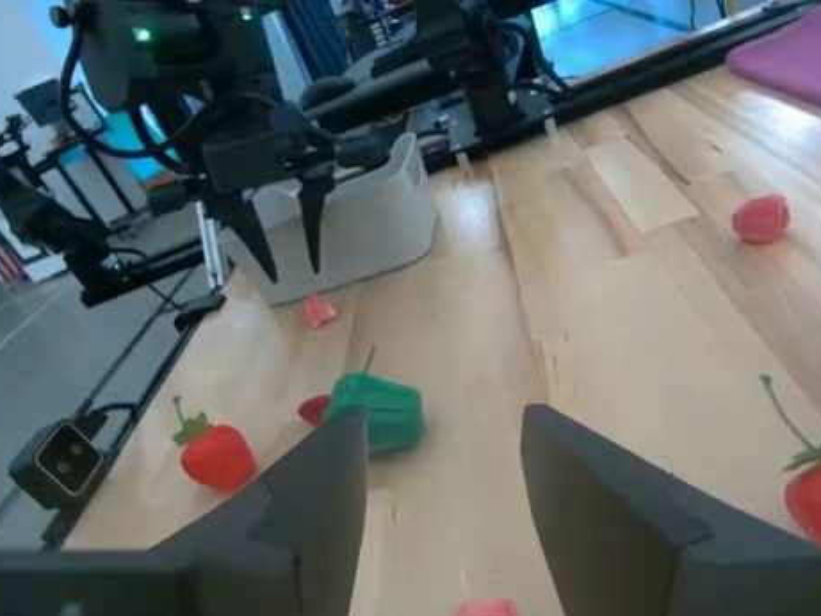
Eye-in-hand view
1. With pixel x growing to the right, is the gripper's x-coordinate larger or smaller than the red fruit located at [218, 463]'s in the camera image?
Larger
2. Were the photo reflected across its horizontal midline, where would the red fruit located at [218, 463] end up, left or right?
Left
